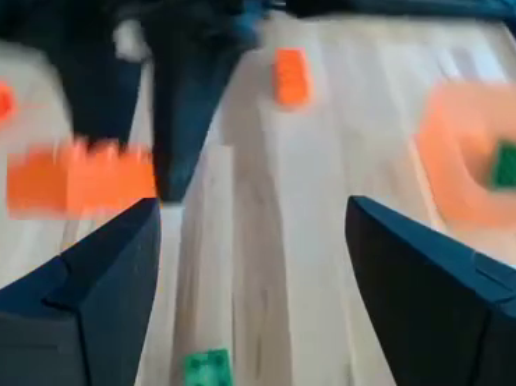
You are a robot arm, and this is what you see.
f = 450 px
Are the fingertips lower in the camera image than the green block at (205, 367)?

no

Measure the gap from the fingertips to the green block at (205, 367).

23.9 cm

